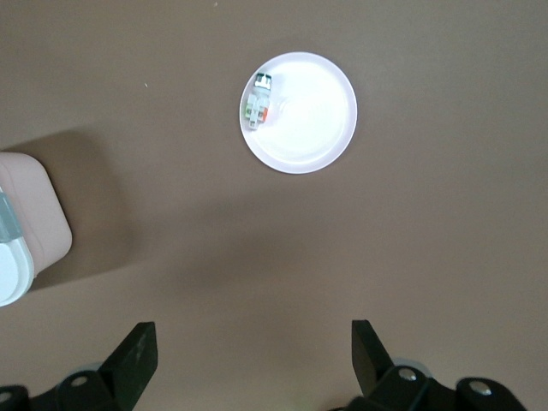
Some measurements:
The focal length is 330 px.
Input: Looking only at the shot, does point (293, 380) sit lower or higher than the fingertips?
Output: lower
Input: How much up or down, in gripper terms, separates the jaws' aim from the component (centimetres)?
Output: 17.6 cm up
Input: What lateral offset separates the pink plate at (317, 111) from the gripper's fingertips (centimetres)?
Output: 8.1 cm right
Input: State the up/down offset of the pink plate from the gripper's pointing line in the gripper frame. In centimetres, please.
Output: 16.8 cm up
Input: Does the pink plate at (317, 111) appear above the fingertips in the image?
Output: yes
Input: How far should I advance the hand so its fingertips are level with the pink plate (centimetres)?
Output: roughly 38.8 cm
